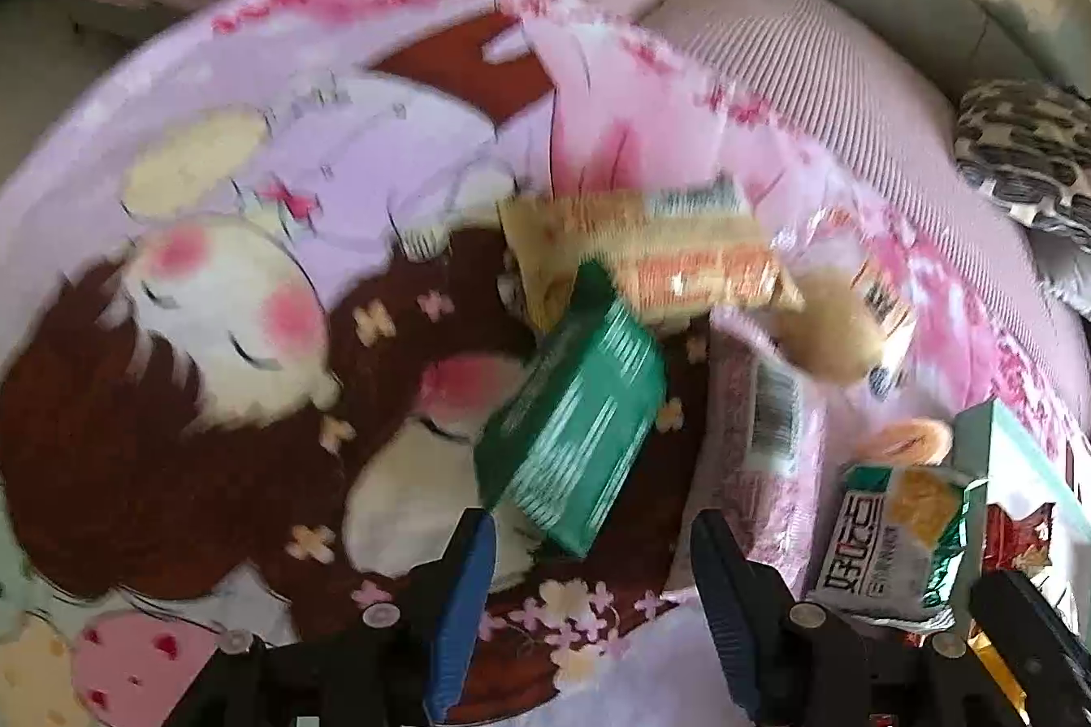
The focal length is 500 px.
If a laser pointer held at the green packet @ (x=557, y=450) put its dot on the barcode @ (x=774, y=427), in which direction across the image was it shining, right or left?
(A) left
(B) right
B
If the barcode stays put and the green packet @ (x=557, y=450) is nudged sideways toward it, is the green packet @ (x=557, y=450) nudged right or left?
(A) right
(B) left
A
